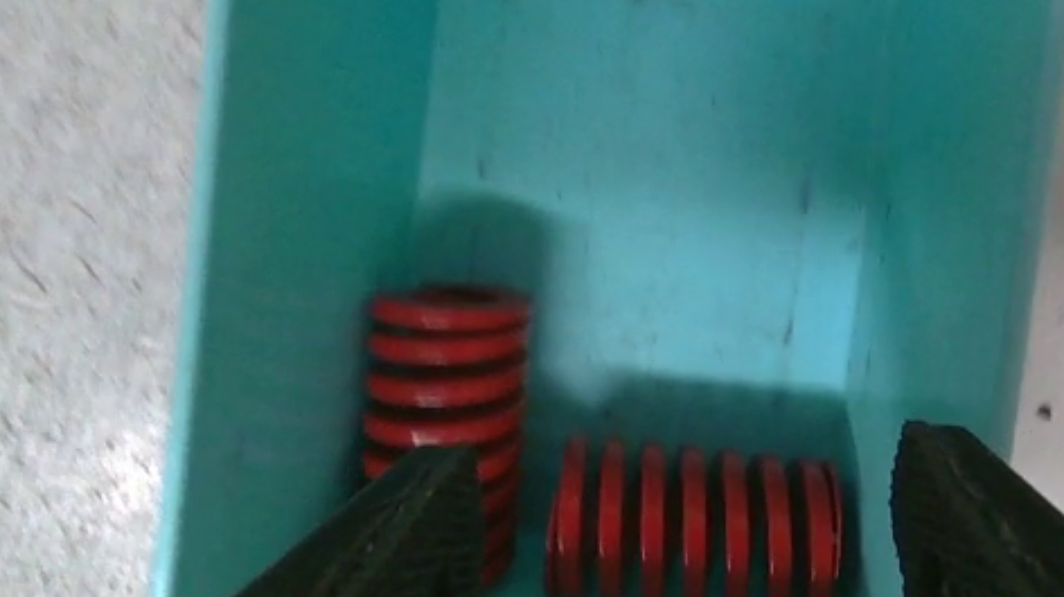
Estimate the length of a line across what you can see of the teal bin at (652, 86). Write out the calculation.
Actual size: about 10.6 cm
Opposite edges: (196, 185), (1034, 279)
Size in the image = sqrt((1034 - 196)^2 + (279 - 185)^2) = 843 px
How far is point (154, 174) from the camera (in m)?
0.177
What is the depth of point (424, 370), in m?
0.154
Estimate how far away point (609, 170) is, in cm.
17.6
